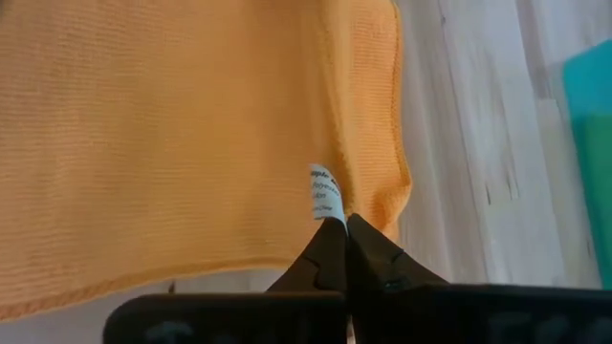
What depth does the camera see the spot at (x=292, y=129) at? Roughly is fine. Roughly 0.16 meters
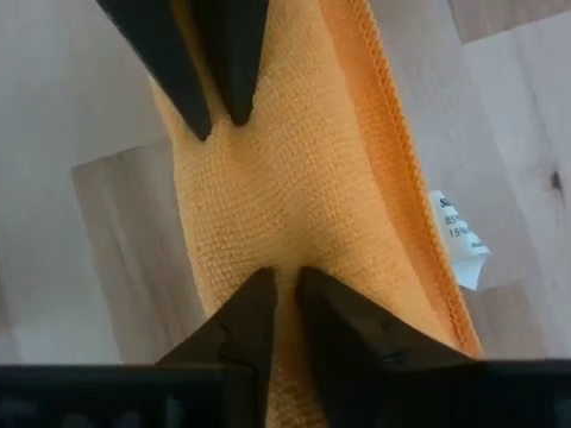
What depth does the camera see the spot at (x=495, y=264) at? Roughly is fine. Roughly 0.11 meters
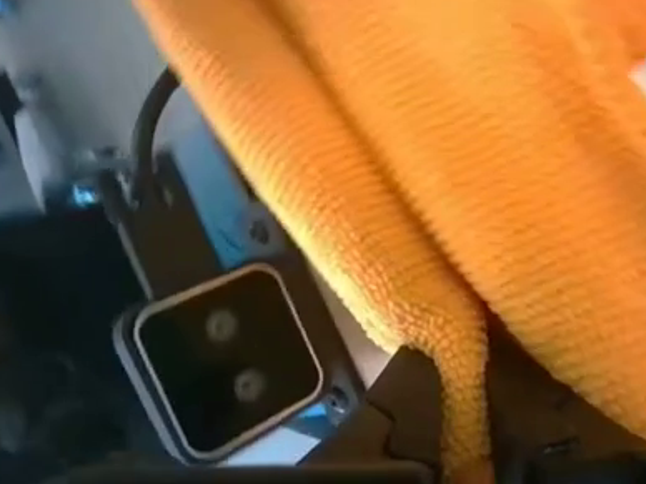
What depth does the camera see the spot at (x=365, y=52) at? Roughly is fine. Roughly 0.09 meters
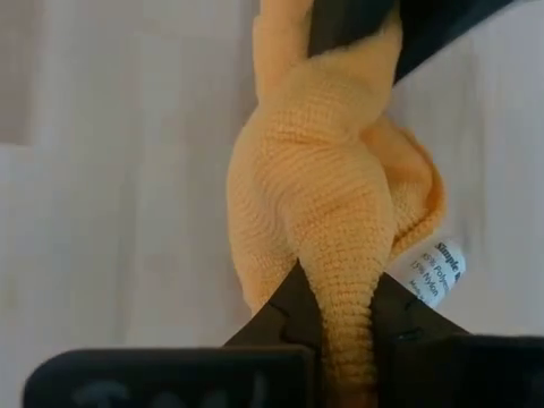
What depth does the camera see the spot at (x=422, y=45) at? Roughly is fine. Roughly 0.10 meters
